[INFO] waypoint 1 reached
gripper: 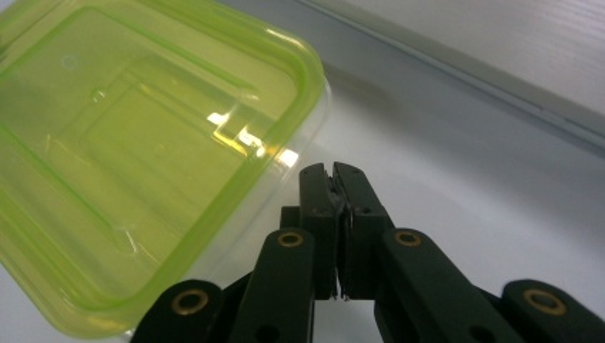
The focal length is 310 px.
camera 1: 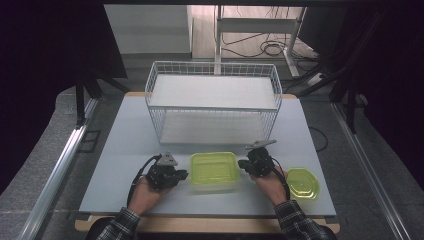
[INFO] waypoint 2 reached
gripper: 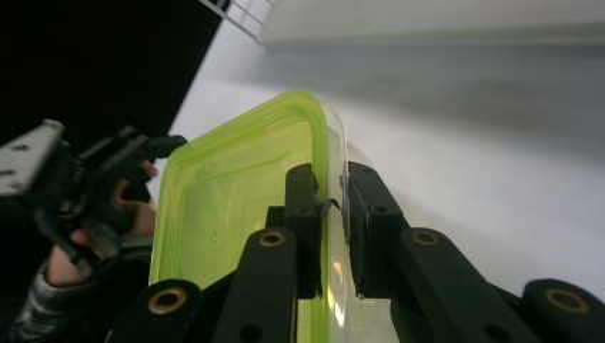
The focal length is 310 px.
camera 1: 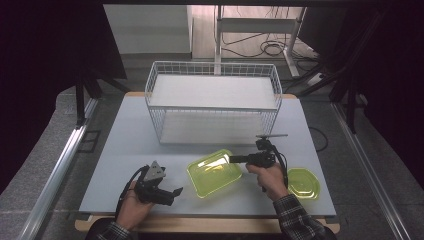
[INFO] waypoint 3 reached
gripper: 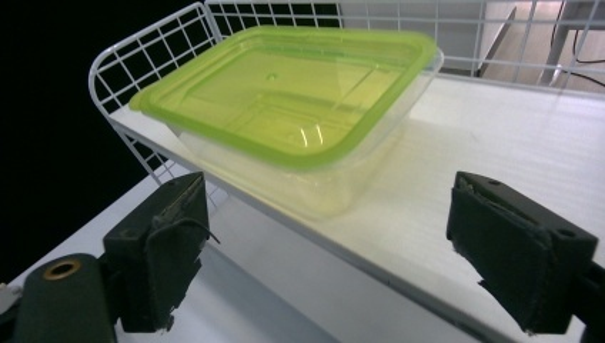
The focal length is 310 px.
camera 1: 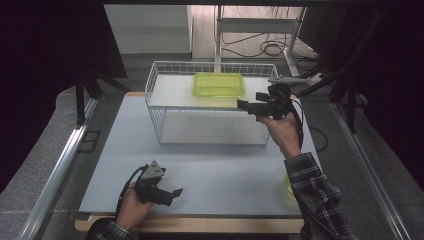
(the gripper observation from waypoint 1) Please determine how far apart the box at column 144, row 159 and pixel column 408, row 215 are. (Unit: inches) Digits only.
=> 5.2
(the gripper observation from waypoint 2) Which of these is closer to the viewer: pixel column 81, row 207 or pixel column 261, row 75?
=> pixel column 81, row 207
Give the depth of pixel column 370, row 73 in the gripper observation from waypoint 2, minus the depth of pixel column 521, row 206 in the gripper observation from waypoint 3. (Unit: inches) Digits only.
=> 5.3
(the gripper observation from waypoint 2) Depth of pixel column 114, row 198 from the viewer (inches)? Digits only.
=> 11.0
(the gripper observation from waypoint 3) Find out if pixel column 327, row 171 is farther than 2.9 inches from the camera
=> Yes.
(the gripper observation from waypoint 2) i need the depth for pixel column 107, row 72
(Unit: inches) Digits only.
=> 38.8
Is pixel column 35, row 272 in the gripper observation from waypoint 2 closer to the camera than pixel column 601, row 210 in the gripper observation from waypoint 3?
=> No.
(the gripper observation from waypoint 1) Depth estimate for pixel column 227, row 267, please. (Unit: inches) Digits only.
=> 4.6
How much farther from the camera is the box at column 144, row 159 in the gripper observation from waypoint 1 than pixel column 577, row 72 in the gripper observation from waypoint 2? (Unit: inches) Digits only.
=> 1.6
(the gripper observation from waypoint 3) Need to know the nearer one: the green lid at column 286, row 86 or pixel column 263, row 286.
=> green lid at column 286, row 86
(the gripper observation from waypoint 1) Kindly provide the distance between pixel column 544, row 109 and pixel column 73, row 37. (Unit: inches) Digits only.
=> 10.7
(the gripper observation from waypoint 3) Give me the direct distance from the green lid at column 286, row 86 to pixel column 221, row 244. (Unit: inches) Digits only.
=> 10.8
